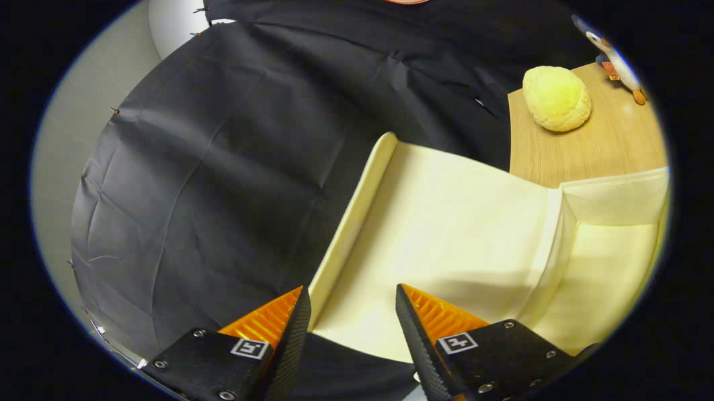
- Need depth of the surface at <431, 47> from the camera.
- The depth is 0.552 m.
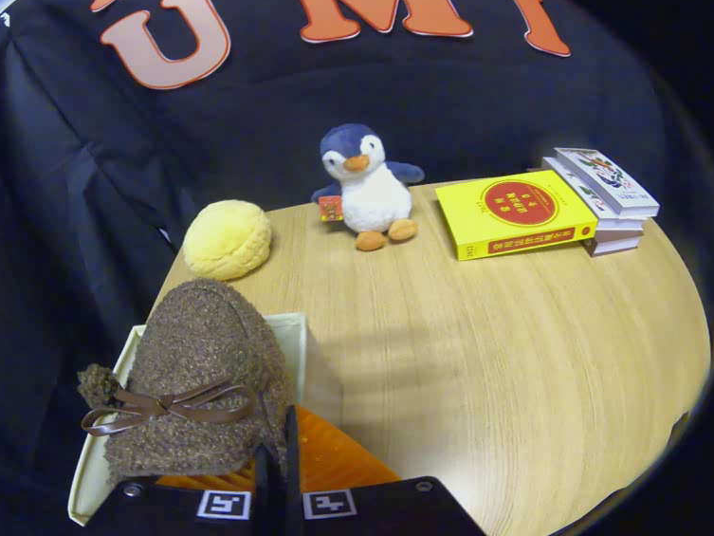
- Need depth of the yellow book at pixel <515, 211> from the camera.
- The depth is 0.470 m.
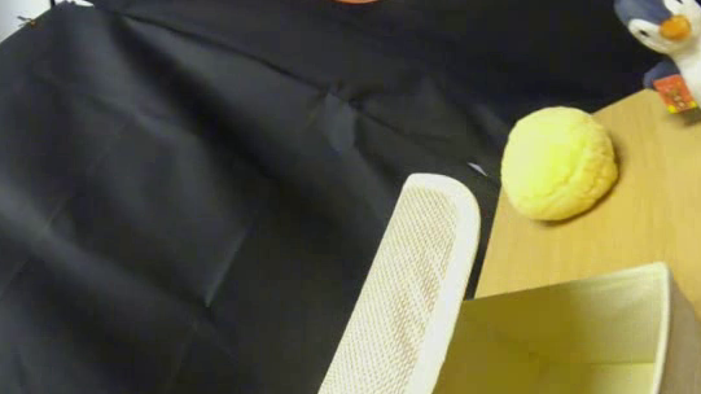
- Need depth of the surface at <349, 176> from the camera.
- The depth is 0.932 m.
